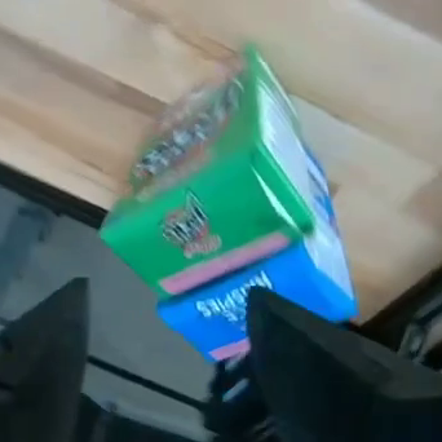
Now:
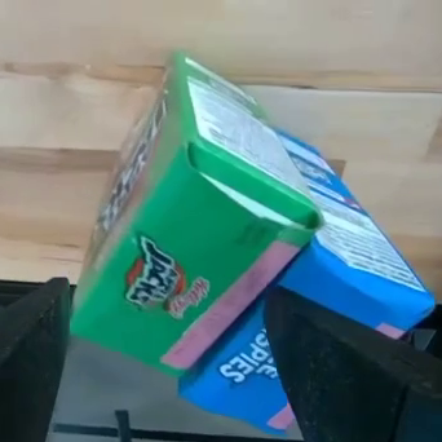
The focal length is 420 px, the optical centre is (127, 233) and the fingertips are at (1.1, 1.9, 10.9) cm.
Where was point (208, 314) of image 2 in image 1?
[209, 263]
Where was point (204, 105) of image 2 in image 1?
[269, 115]
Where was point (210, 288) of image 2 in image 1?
[220, 246]
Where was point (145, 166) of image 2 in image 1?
[205, 141]
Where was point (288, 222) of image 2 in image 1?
[292, 223]
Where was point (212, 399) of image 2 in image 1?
[180, 322]
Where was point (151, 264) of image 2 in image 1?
[188, 214]
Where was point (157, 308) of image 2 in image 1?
[176, 245]
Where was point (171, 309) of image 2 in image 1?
[185, 249]
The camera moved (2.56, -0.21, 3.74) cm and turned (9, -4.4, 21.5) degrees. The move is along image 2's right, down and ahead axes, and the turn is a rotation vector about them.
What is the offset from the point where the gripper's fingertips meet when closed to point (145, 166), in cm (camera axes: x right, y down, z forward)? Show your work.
Match in image 1: (205, 141)
Lens distortion: small
With the camera's turn undone = (205, 141) rotated by (-9, 4.4, -21.5) degrees = (209, 178)
Disparity in x = 209 - 145 = 64 px
Pixels from centre = 209 - 127 = 82 px
Depth = (focal length · move right - pixels from centre · move ahead) / disparity = (420 · 2.56 - 82 · 3.74) / 64 = (1075.2 - 306.68) / 64 = 768.52 / 64 = 12.0 cm
Right of the camera = (x - centre x) · depth / focal length = (145 - 127) · 12.0 / 420 = 0.5 cm
Down from the camera = (y - centre y) · depth / focal length = (166 - 233) · 12.0 / 420 = -1.9 cm
Offset = (right, down, depth) - fingertips = (0.5, -1.9, 12.0) - (1.1, 1.9, 10.9) = (-0.6, -3.8, 1.1) cm
Between the fingers? no
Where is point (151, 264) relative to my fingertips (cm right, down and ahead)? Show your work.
Match in image 1: (188, 214)
Lens distortion: small
With the camera's turn undone = (188, 214) rotated by (-9, 4.4, -21.5) degrees = (222, 251)
Disparity in x = 222 - 151 = 71 px
Pixels from centre = 222 - 127 = 95 px
Depth = (focal length · move right - pixels from centre · move ahead) / disparity = (420 · 2.56 - 95 · 3.74) / 71 = (1075.2 - 355.3) / 71 = 719.9 / 71 = 10.1 cm
Right of the camera = (x - centre x) · depth / focal length = (151 - 127) · 10.1 / 420 = 0.6 cm
Down from the camera = (y - centre y) · depth / focal length = (264 - 233) · 10.1 / 420 = 0.7 cm
Offset = (right, down, depth) - fingertips = (0.6, 0.7, 10.1) - (1.1, 1.9, 10.9) = (-0.5, -1.2, -0.8) cm
Between the fingers? maybe
